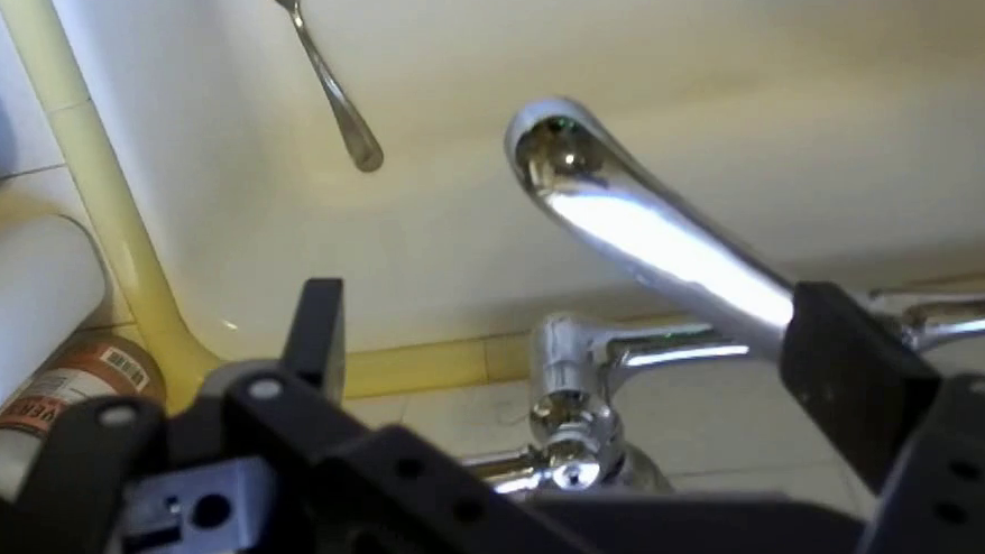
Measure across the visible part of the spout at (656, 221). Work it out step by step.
Real size ≈ 2.4 cm
Opposite edges: (621, 263), (678, 196)
Apparent size = √((678 − 621)² + (263 − 196)²) = 88 px
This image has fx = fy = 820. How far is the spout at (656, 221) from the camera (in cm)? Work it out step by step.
Distance from the camera = focal length × real size ÷ apparent size = 820 × 2.4 ÷ 88 = 22.4 cm
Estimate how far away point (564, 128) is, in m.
0.218
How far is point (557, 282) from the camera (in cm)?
50.0
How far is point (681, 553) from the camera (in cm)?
8.7
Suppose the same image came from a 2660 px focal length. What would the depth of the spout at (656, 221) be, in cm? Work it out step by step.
Distance from the camera = focal length × real size ÷ apparent size = 2660 × 2.4 ÷ 88 = 72.5 cm
